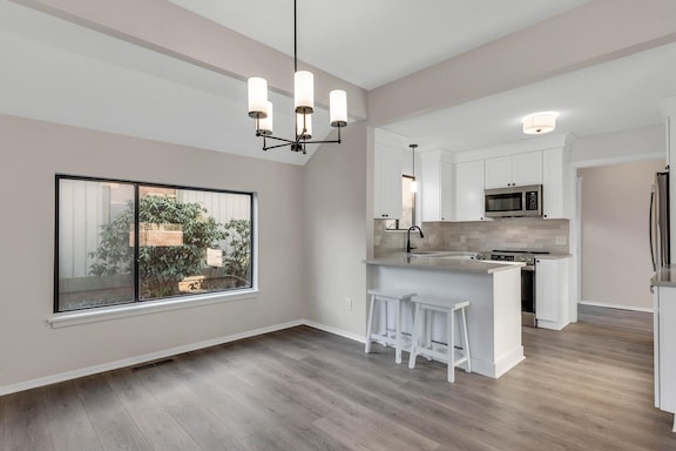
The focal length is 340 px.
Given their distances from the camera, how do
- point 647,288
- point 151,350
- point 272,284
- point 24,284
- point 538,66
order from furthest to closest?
point 647,288 → point 272,284 → point 151,350 → point 24,284 → point 538,66

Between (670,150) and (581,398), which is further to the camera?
(670,150)

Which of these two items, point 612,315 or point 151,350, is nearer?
point 151,350

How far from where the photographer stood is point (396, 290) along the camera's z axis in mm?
3604

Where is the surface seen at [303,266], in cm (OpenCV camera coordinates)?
(-46, 55, 466)

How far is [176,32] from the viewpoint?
2.26m

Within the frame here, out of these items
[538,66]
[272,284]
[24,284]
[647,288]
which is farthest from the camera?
[647,288]

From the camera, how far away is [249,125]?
3765 millimetres

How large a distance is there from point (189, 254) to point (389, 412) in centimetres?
267

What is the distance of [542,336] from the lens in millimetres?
4024

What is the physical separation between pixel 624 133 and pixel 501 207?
66.6 inches

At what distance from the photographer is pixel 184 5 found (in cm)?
226

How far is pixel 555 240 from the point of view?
4.88 m

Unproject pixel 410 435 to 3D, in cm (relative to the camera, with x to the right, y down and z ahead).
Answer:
(44, 127, 207)

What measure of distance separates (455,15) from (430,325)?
8.61 feet

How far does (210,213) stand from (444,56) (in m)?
2.90

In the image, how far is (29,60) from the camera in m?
2.49

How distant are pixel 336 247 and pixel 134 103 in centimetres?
245

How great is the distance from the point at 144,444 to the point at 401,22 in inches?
124

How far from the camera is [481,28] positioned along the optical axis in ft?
7.96

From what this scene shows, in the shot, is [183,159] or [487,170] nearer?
[183,159]

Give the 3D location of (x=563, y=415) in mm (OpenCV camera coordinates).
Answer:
(1506, 1261, 2247)

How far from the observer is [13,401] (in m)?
2.59
